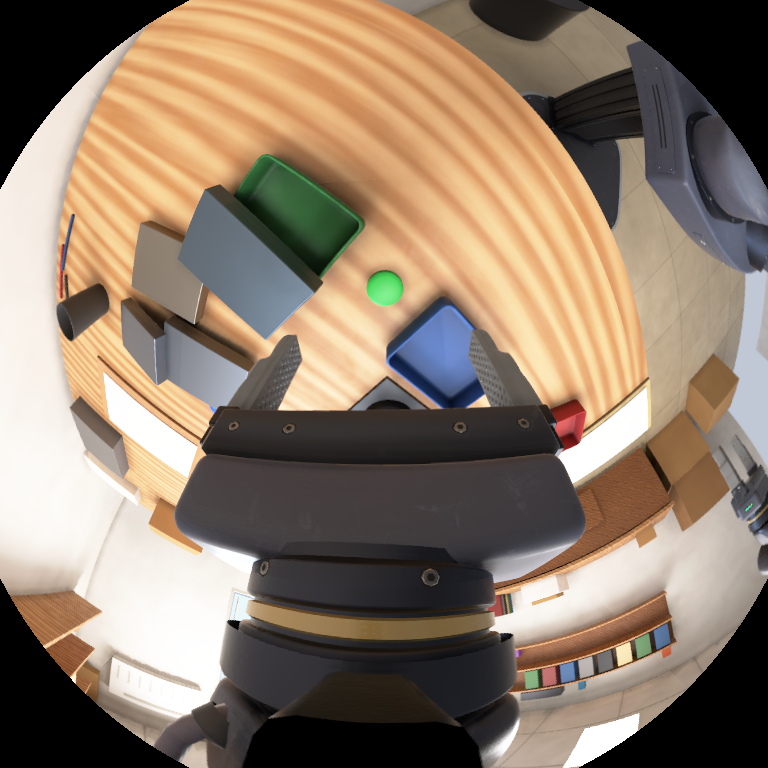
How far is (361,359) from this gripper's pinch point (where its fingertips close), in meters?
0.17

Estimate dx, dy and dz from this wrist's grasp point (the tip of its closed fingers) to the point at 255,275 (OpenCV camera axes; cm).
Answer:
(-12.0, -7.6, 4.5)

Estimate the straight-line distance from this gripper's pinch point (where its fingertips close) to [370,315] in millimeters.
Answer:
144

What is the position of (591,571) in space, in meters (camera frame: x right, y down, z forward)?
(2.493, 2.252, 1.803)

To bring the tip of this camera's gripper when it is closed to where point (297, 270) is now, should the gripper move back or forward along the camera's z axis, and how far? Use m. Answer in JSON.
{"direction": "forward", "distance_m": 0.042}

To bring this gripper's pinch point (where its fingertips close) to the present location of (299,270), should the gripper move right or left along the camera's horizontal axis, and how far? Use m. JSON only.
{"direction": "left", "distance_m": 0.074}

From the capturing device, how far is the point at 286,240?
0.775 ft

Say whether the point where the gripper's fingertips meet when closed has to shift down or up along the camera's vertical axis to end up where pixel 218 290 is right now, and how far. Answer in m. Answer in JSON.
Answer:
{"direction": "up", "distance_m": 0.075}

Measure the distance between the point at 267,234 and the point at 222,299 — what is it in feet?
0.32

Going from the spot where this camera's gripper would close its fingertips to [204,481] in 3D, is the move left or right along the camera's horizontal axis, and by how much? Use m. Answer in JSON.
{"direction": "left", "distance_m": 0.049}

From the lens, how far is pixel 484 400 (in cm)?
36.9

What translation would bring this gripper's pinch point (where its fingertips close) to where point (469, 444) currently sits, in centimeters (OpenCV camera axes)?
(2.3, 4.2, -9.6)

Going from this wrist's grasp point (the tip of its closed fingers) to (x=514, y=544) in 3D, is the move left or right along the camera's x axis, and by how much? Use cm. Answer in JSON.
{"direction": "right", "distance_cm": 2.8}

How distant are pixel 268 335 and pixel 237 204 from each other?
14.5 cm

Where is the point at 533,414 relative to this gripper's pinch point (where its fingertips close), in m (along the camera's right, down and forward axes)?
(0.048, 0.035, -0.089)

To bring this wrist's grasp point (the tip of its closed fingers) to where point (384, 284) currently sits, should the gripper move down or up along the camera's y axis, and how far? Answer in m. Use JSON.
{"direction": "up", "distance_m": 0.080}

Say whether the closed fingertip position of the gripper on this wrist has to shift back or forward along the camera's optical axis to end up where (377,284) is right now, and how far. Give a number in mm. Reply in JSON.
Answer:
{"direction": "forward", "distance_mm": 98}

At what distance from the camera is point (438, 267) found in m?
0.26

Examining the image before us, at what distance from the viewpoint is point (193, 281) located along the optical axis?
0.24 m

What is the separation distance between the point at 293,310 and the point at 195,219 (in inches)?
5.57
